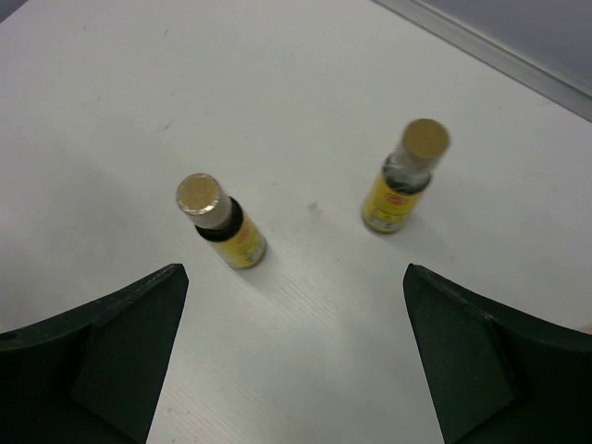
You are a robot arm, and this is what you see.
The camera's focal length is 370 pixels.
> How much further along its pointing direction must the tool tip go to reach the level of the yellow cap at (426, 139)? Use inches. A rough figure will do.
Around 4 inches.
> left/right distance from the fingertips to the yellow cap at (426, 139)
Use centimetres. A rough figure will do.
Right by 8 centimetres.
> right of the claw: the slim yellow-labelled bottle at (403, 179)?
Yes.
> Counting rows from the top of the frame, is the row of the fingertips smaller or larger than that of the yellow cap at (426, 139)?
Larger.
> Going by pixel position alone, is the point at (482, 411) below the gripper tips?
Yes.
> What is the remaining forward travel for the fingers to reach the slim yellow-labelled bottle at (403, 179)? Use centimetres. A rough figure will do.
Around 10 centimetres.
